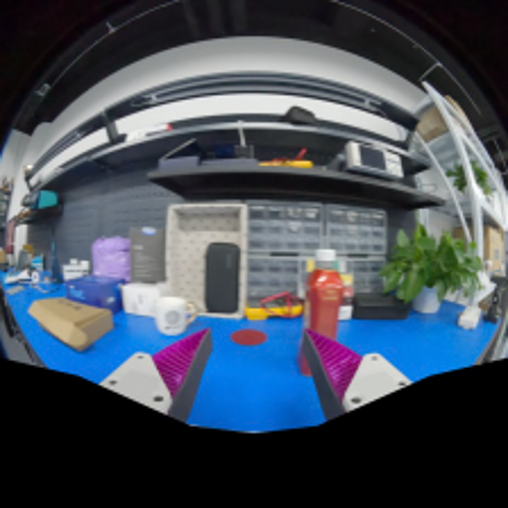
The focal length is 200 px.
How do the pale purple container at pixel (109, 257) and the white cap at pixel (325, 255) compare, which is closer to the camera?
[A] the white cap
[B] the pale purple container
A
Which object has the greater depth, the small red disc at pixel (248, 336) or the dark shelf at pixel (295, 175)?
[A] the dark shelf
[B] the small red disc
A
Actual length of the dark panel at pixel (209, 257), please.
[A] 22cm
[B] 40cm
A
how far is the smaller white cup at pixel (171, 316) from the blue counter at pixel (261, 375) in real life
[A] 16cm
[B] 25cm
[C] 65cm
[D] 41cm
B
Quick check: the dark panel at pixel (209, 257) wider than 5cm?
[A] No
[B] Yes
B
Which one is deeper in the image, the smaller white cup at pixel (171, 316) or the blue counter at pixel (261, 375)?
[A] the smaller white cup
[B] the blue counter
A
